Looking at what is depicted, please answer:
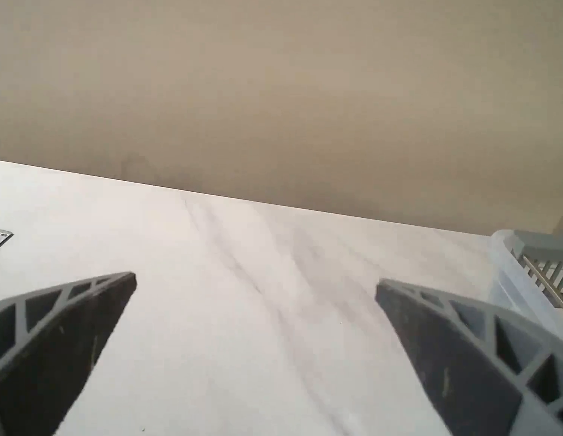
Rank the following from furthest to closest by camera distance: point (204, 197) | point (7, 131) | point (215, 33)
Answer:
1. point (7, 131)
2. point (215, 33)
3. point (204, 197)

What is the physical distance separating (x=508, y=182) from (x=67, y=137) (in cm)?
141.2

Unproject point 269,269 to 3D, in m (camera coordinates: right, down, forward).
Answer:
(-0.020, 0.094, 0.665)

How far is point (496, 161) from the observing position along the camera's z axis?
1111 mm

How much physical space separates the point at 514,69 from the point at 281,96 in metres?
0.68

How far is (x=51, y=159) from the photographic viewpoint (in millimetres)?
1089

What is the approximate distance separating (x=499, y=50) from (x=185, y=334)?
1.06m

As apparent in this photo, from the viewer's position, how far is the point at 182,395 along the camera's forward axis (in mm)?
435

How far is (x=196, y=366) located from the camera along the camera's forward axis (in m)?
0.47

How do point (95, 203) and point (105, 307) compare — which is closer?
point (105, 307)

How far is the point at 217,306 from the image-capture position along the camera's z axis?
569 mm

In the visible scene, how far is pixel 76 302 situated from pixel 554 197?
146.6 cm

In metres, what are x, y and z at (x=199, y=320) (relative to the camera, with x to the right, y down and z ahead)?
(-0.118, 0.153, 0.538)

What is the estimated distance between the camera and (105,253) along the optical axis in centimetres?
62.2

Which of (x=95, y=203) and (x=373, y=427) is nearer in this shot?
(x=373, y=427)

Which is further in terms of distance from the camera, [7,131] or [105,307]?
[7,131]

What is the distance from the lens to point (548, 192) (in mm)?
1167

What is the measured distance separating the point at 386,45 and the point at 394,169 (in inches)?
14.58

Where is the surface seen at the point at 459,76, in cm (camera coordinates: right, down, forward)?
(50.7, -39.2, 98.1)

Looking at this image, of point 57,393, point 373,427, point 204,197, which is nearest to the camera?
point 57,393

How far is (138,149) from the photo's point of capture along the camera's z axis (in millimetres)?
1079

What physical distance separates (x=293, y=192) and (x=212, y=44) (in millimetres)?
507

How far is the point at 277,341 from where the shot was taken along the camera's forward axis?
1.743 feet
